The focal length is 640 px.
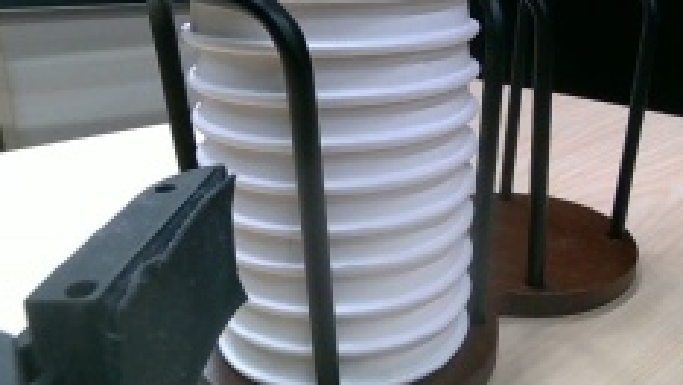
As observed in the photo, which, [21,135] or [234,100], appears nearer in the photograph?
[234,100]

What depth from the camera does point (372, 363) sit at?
18.7 cm

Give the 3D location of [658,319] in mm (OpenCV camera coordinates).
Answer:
(126, 50, 241)

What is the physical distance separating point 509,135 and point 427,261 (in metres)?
0.158

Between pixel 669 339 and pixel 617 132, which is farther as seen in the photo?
pixel 617 132

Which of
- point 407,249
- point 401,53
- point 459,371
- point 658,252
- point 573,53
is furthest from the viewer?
point 573,53

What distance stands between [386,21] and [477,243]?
0.297 feet

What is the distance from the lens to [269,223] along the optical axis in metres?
0.175

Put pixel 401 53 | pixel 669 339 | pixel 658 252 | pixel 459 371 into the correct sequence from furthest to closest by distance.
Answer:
pixel 658 252
pixel 669 339
pixel 459 371
pixel 401 53

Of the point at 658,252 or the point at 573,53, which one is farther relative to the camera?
the point at 573,53

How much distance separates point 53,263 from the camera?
1.023ft

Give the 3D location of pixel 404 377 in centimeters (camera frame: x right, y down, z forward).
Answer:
(1.9, 5.5, 19.2)

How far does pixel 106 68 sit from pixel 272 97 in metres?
1.453

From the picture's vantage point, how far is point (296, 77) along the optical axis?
0.466 ft

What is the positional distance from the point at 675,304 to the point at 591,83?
96.2 cm

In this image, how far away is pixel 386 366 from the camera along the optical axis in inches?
7.44

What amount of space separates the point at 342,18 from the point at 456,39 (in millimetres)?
34

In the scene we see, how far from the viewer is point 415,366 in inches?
7.59

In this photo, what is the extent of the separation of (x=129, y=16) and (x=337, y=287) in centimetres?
146.1

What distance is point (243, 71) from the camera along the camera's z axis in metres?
0.163

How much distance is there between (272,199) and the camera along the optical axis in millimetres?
172

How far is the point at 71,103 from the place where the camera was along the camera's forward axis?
4.837 feet

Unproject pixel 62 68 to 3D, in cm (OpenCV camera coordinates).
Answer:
(-60.2, -27.3, 144.2)
